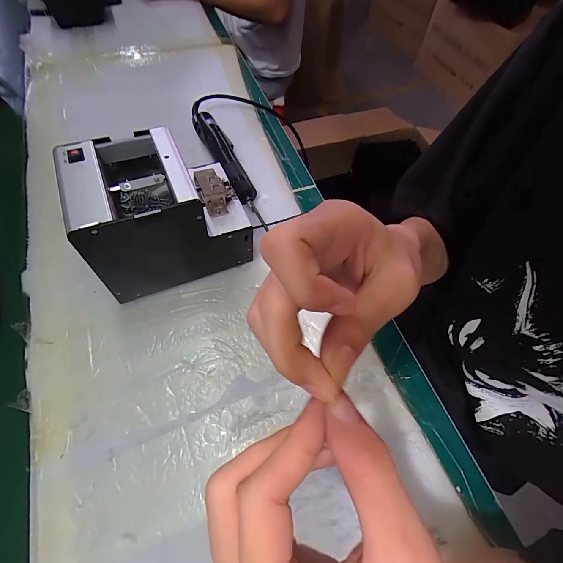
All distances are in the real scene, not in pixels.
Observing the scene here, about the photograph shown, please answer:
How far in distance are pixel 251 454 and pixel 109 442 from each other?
280 millimetres

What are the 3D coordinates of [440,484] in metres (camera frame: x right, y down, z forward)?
(0.162, 0.207, 0.322)

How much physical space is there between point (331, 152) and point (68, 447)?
1065mm

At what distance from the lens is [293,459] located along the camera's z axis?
0.11m

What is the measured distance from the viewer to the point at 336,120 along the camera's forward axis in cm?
120.1

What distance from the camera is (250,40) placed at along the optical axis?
38.55 inches

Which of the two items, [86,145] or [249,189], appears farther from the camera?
[249,189]

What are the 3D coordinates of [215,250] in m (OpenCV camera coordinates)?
(-0.082, -0.038, 0.392)

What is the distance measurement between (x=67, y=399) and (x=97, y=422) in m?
0.04

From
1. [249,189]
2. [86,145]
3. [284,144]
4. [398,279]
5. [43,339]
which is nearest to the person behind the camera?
[398,279]

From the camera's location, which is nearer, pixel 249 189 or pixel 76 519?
pixel 76 519

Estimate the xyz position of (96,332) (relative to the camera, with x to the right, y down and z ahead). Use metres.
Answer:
(-0.226, 0.062, 0.385)

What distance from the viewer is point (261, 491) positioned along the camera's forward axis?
107 millimetres

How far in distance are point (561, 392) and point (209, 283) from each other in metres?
0.37

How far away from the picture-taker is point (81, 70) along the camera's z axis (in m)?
0.66

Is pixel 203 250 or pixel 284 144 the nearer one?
pixel 203 250

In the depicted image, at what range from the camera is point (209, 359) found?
0.38 meters

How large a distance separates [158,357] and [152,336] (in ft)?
0.10

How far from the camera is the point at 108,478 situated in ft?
1.02

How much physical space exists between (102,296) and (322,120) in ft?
3.46

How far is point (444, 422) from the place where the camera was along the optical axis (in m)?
0.36

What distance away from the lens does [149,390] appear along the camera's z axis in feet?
1.17

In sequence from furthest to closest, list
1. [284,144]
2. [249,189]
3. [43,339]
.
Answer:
[284,144] > [249,189] > [43,339]
